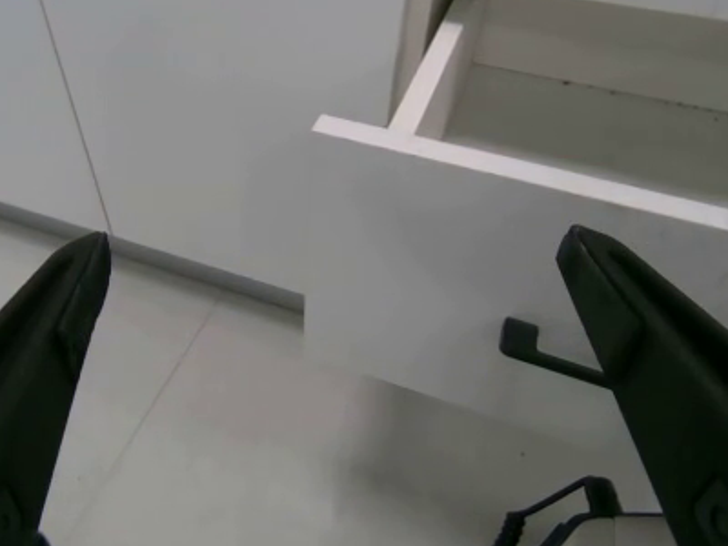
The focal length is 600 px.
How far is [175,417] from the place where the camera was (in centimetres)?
74.7

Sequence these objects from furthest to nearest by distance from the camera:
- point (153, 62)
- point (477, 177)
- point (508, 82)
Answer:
point (508, 82)
point (153, 62)
point (477, 177)

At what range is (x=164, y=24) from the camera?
570 millimetres

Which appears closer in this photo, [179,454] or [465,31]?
[465,31]

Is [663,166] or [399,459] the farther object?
[399,459]

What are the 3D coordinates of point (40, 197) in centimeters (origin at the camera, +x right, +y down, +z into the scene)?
(-46.2, -10.8, 80.4)

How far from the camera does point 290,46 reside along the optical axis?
550mm

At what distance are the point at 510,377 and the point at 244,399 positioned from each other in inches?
17.77

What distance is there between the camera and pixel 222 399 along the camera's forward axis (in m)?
0.770

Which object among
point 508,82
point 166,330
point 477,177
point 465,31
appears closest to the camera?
point 477,177

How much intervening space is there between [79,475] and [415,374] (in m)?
0.486

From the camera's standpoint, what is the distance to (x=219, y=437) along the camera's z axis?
736mm

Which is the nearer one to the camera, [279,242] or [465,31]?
[465,31]

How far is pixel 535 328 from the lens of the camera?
14.72 inches

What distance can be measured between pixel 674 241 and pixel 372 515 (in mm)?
509

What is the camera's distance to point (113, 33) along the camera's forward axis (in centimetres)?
59.2

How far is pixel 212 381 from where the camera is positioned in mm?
785

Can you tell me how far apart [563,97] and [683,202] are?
1.374ft

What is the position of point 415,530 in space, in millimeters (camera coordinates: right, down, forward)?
(59, 301, 693)

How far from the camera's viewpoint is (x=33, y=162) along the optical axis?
75.8 cm

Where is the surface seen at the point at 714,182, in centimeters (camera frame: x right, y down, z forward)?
(33.4, -8.6, 61.3)

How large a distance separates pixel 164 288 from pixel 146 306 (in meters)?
0.041

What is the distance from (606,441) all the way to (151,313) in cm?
63.9
